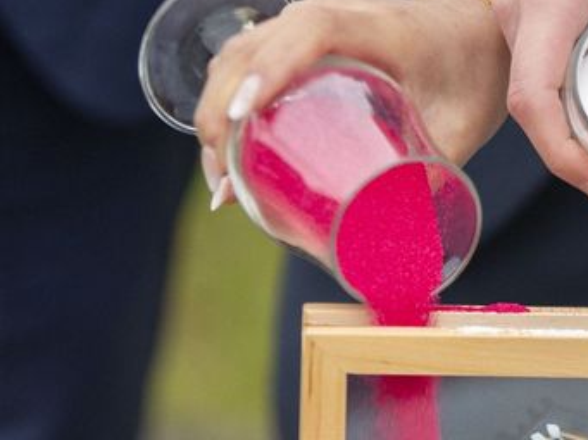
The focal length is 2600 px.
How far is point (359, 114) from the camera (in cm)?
92.9
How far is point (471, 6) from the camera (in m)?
1.07
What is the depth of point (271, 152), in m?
0.93
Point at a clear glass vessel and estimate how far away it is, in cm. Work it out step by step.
Position in the image: (314, 144)
Endpoints: (159, 9), (459, 271)
Span in the image = √((459 - 159)² + (271 - 9)²) = 398 px
Physical span ≈ 14.3 cm
Distance from the camera = focal length · physical span / span in the image = 2600 · 14.3 / 398 = 93.4 cm
